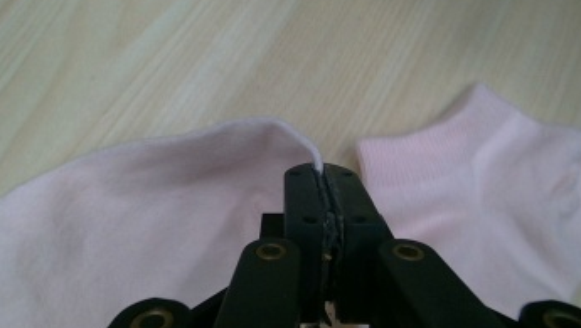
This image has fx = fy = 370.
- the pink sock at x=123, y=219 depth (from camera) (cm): 13.1
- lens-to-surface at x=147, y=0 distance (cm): 15.8
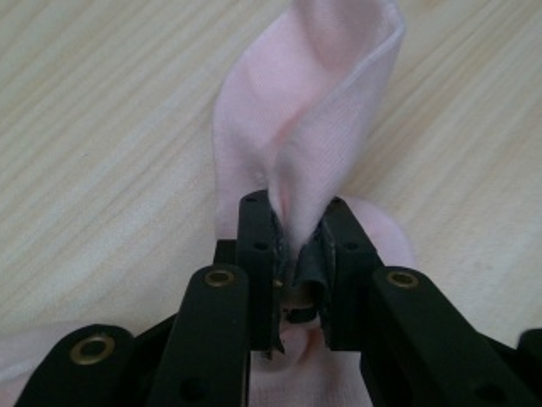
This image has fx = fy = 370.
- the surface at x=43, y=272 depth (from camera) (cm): 12.0
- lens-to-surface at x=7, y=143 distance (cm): 13.2
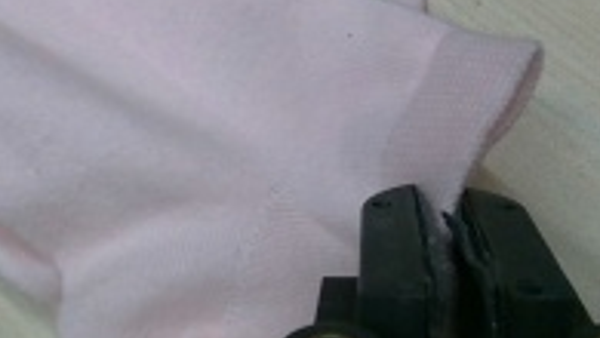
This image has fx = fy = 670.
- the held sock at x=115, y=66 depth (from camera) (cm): 13.4
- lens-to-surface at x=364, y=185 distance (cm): 10.3
